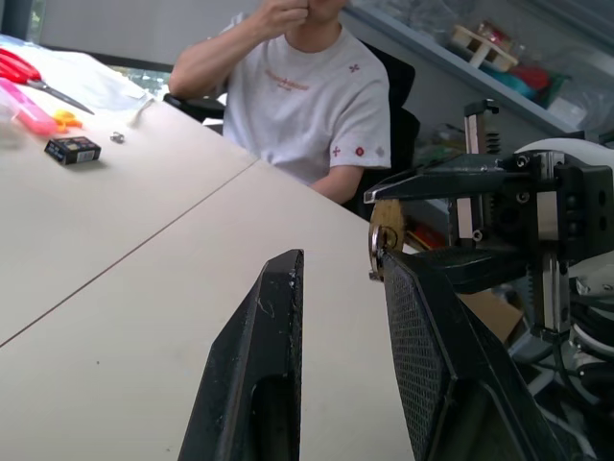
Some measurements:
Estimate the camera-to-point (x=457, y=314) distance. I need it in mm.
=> Maybe 68mm.
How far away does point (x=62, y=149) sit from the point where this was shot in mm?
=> It's 399mm away.
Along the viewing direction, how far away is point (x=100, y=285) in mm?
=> Roughly 294mm from the viewpoint.
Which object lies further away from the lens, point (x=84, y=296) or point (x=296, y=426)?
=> Point (x=84, y=296) lies farther out.
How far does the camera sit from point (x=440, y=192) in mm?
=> Close to 128mm.
